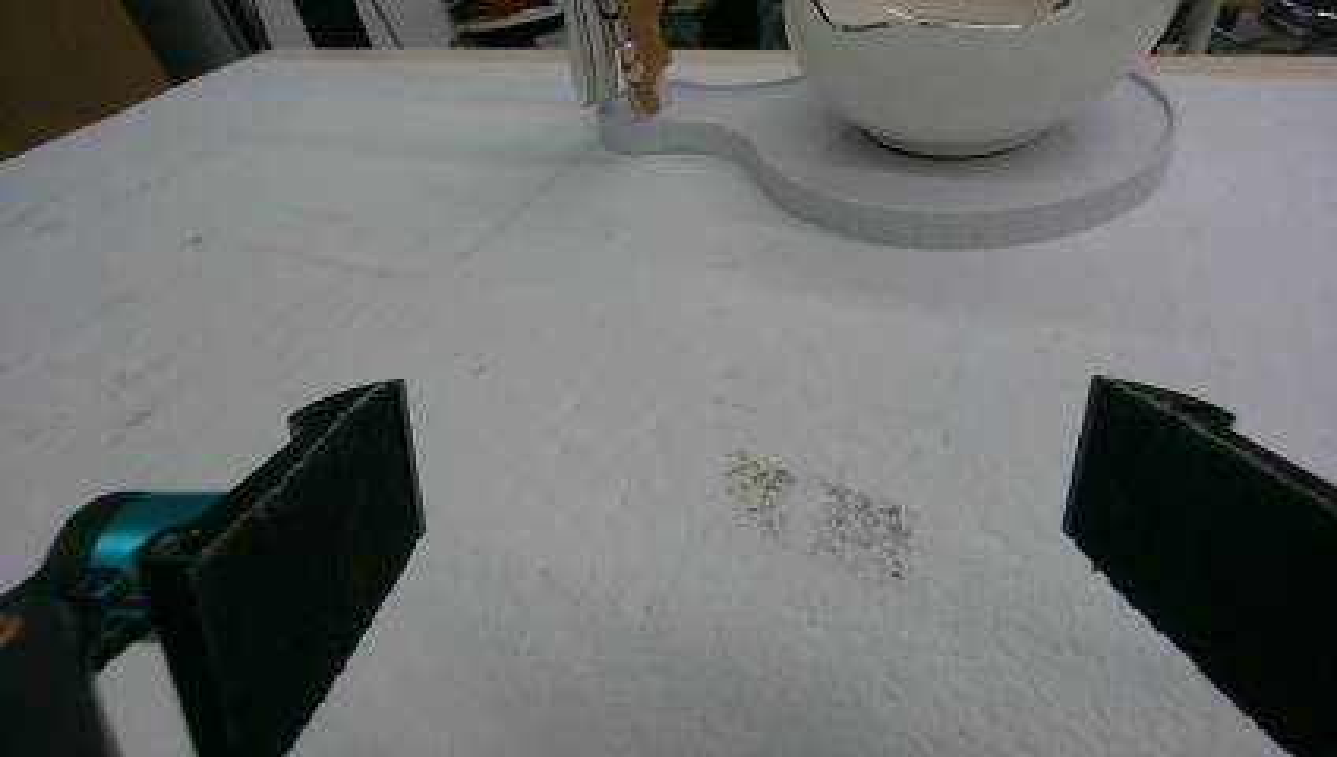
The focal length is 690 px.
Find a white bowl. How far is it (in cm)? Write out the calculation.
Position in the image: (953, 74)
Edges: (805, 78), (1120, 78)
Span in pixels = 1120 − 805 = 315 px
Physical span ≈ 10.7 cm
Depth = focal length × physical span ÷ span in pixels = 690 × 10.7 ÷ 315 = 23.4 cm
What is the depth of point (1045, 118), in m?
0.239
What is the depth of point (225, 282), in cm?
31.2
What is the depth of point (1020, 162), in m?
0.258
